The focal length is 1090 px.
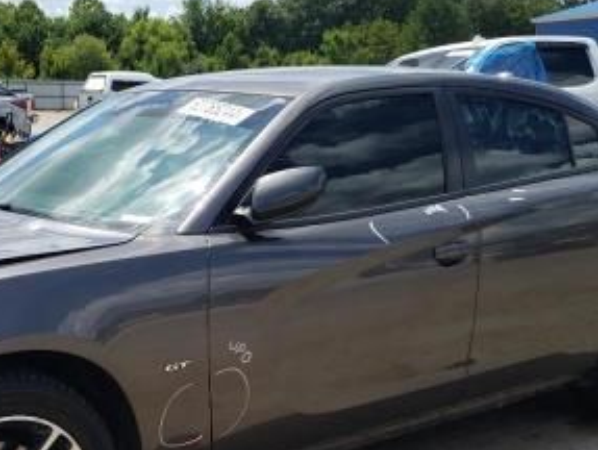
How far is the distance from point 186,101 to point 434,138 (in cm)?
98

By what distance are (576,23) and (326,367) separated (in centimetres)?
2944

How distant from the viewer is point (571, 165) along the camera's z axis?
4930 mm

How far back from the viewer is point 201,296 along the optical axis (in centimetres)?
344

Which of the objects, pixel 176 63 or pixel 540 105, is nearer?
pixel 540 105

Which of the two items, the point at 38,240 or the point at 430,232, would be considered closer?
the point at 38,240

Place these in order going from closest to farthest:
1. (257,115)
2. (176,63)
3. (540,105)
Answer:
1. (257,115)
2. (540,105)
3. (176,63)

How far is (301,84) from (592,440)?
2.17 m

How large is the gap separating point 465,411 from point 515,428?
812 millimetres

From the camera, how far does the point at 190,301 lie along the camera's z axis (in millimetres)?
3418

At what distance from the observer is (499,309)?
4.43 meters

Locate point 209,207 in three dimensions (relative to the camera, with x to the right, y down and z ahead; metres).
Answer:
(-0.30, -0.06, 3.62)

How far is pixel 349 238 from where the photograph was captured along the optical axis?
391 cm

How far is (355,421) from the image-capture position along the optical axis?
158 inches

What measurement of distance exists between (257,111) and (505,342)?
1.41 metres

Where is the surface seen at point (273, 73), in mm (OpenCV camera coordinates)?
(-104, -596, 4431)

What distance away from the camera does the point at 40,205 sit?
3.92 meters

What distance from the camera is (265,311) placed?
361cm

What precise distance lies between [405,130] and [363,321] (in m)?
0.82

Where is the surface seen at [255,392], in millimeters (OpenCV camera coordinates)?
(-144, 556, 3612)

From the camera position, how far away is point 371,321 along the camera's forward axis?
3.95m

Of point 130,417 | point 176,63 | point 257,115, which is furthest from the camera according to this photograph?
point 176,63
